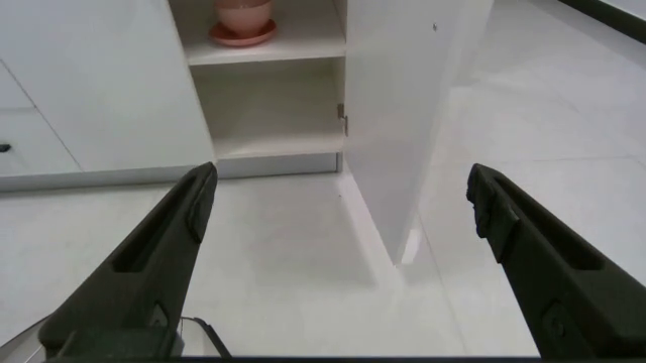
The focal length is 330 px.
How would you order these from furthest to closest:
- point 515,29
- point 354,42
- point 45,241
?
point 515,29
point 45,241
point 354,42

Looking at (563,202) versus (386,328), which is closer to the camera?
(386,328)

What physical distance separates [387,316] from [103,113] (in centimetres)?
82.2

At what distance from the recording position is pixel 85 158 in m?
0.889

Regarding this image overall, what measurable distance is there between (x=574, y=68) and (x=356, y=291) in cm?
140.0

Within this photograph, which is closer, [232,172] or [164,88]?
[164,88]

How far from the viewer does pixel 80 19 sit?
649 mm

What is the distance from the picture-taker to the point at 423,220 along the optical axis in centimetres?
87.3

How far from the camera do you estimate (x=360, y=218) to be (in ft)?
2.932

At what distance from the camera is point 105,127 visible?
0.822m

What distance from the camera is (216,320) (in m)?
0.717

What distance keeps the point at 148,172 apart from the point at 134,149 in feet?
0.409

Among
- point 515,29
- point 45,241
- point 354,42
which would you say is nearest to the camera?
point 354,42

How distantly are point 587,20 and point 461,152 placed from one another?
4.519 feet

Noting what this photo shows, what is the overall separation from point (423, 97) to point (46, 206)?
1.106 metres

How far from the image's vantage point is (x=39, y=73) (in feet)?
2.364

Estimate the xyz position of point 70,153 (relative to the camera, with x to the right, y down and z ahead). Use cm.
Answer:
(-68.4, -7.7, 87.5)

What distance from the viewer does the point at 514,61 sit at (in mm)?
1451

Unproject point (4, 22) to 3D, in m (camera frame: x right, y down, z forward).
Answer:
(-0.638, -0.320, 0.650)

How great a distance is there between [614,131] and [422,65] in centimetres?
109.8

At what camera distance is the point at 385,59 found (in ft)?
1.778

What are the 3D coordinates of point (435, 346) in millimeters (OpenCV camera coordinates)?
(230, 337, 668)
